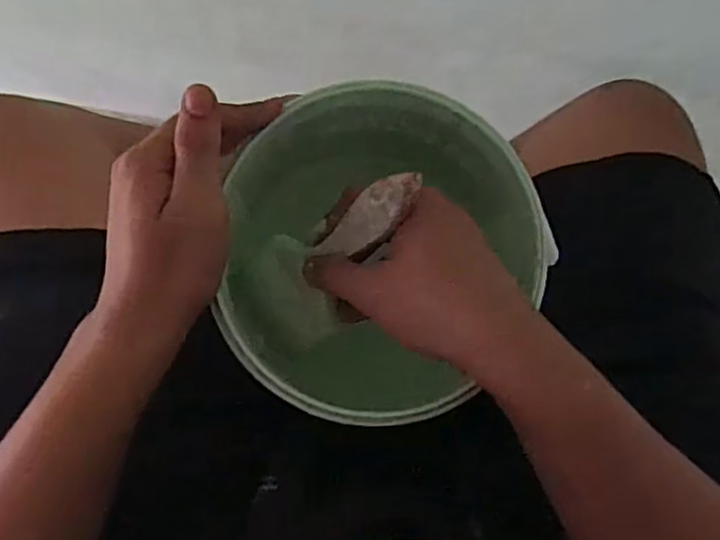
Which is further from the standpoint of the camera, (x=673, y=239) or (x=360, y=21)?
(x=360, y=21)

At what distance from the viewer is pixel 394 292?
1.120ft

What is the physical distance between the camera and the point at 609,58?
1680 millimetres

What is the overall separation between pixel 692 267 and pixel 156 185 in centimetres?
34.8

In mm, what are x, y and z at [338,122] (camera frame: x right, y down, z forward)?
(-13, -93, 444)

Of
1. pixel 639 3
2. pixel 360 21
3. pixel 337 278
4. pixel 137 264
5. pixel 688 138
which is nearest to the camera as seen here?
pixel 137 264

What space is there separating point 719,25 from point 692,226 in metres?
1.218

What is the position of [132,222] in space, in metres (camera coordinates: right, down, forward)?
(-0.103, -0.022, 0.322)

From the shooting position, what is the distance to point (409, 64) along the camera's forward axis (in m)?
1.331

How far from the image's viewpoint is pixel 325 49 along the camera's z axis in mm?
1297

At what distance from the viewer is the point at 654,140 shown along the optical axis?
1.806ft

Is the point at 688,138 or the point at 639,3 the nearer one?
the point at 688,138

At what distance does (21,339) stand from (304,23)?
38.49 inches

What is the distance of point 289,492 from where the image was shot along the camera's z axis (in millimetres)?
402

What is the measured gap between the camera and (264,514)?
0.400m

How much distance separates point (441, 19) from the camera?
129.8cm

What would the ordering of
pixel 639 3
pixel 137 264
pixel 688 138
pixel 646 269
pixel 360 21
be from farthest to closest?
pixel 639 3 > pixel 360 21 > pixel 688 138 > pixel 646 269 > pixel 137 264

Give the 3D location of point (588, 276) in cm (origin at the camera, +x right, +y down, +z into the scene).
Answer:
(16.1, 0.5, 49.0)

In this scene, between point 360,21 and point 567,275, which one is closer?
point 567,275

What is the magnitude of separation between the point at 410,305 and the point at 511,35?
109.6 centimetres

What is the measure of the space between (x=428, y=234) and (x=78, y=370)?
0.566 ft

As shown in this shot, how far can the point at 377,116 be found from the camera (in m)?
0.434

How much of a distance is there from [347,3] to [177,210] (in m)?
1.037
